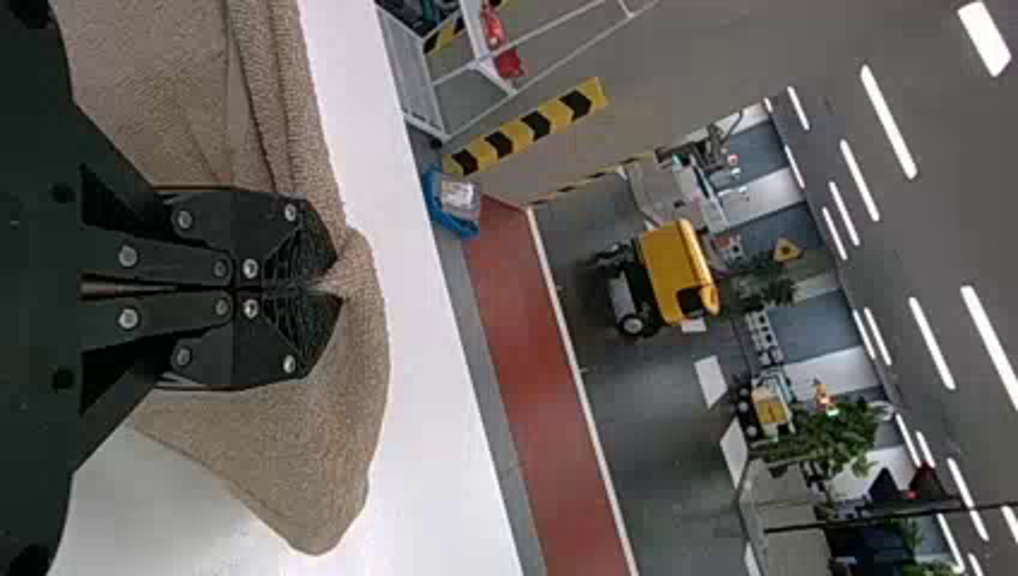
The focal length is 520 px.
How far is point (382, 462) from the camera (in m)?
0.44
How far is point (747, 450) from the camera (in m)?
7.59
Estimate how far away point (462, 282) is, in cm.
225.2
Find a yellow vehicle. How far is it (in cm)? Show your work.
Position in the image: (663, 291)
Opposite edges: (641, 236), (673, 324)
Size in the image = √((673 - 641)² + (324 - 236)²) = 94 px
Physical size ≈ 71.9 cm
Depth = focal length · physical size / size in the image = 520 · 71.9 / 94 = 397.7 cm
